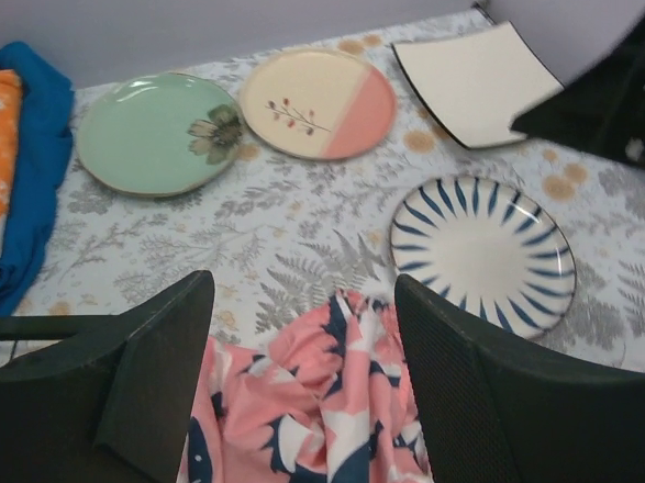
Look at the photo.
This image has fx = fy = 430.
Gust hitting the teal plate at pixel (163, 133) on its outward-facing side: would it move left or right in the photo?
Right.
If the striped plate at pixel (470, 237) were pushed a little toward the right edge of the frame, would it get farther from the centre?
Yes.
